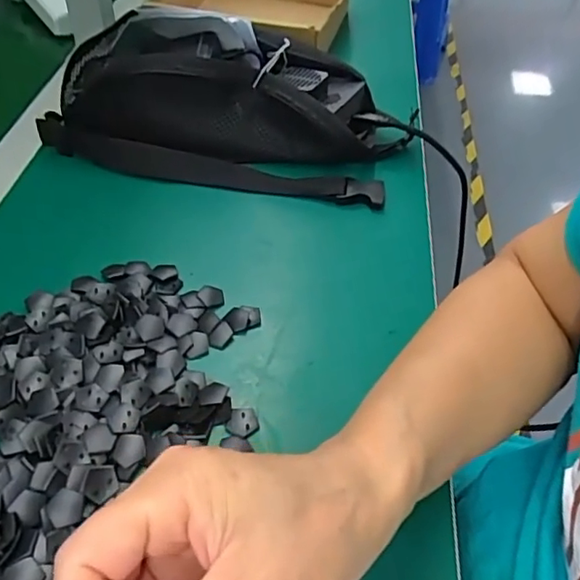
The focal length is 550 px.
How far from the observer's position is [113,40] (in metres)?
0.494

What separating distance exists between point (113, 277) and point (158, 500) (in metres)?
0.246

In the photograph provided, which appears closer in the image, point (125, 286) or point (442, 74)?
point (125, 286)

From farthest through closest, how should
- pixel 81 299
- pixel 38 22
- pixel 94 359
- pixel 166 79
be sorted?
pixel 38 22 → pixel 166 79 → pixel 81 299 → pixel 94 359

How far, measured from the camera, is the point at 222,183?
0.467 m

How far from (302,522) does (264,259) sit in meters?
0.263

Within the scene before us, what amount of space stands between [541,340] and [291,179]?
0.259m

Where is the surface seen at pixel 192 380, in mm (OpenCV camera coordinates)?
(-60, 55, 338)

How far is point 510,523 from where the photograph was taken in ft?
1.060

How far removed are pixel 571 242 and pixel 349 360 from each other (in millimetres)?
149

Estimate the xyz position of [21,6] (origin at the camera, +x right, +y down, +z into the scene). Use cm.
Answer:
(-35.4, -37.4, 71.5)

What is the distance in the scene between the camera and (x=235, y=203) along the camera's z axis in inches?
18.05

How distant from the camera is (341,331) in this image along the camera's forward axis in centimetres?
37.9

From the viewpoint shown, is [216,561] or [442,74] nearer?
[216,561]

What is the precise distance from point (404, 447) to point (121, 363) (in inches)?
7.59

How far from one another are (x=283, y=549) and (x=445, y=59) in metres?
2.475

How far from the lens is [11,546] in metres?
0.267

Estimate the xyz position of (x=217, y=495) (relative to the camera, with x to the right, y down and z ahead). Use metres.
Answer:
(-0.023, 0.065, 0.175)

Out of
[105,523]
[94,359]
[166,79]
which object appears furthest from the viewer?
[166,79]

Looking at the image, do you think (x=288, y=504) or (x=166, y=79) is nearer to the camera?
(x=288, y=504)

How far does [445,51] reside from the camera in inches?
89.85

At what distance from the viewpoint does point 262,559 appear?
0.169 metres

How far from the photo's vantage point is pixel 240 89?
0.466 metres
